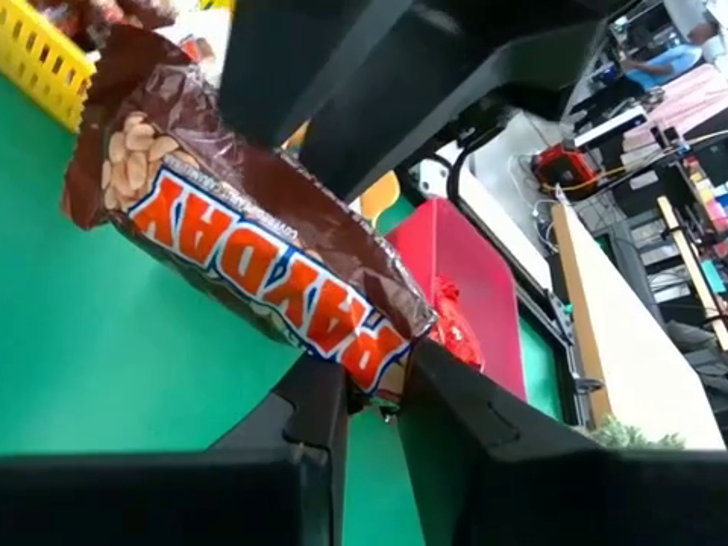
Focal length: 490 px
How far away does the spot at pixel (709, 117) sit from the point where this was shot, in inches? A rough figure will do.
137 inches.
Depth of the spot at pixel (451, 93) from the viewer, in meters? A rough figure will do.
0.11 meters.
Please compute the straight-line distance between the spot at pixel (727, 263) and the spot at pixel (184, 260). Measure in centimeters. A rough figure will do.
382 centimeters.
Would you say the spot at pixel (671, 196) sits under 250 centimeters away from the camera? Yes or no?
No.
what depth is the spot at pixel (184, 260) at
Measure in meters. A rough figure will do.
0.09 meters.
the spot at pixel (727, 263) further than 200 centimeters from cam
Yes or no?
Yes.
